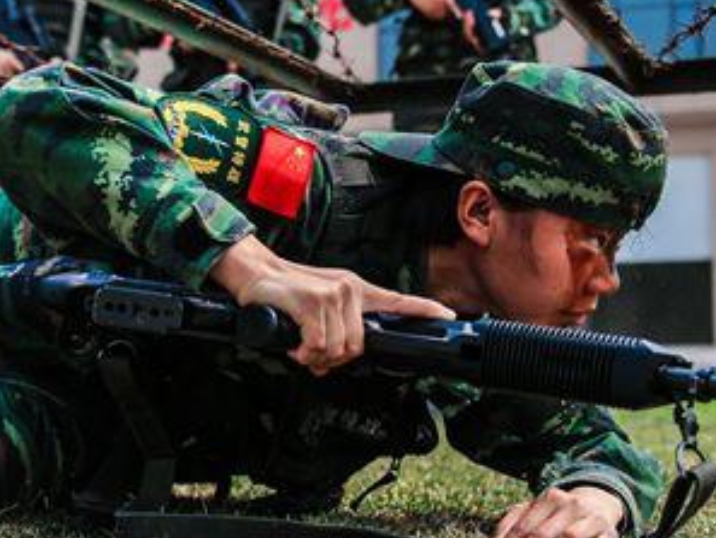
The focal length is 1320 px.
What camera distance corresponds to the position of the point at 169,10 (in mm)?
3283

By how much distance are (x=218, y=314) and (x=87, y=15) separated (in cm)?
395

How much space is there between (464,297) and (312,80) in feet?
5.96

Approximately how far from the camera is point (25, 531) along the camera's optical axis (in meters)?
2.30

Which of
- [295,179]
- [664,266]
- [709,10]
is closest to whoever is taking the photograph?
[295,179]

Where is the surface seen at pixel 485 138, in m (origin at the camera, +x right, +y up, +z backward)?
(0.21, 0.22, -2.25)

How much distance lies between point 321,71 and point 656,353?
2.32 m

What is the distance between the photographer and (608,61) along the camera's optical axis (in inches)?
145

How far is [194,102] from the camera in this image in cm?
229

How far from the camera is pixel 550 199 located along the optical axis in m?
2.20

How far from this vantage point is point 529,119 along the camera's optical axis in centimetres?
221

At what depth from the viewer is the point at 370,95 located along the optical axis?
4.16m

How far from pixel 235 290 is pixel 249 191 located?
0.31 metres

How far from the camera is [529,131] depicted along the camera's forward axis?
7.24ft

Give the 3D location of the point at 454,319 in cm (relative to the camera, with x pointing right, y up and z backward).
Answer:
(14, -7, -199)

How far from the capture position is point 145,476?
229 centimetres

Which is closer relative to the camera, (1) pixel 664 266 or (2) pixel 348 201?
(2) pixel 348 201

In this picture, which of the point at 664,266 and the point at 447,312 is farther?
the point at 664,266

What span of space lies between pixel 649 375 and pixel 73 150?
95 cm

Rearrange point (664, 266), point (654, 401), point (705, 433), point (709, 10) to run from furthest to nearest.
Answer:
point (664, 266), point (705, 433), point (709, 10), point (654, 401)

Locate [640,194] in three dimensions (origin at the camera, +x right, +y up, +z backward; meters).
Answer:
(0.46, 0.13, -2.25)

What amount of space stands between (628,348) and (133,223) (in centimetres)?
76
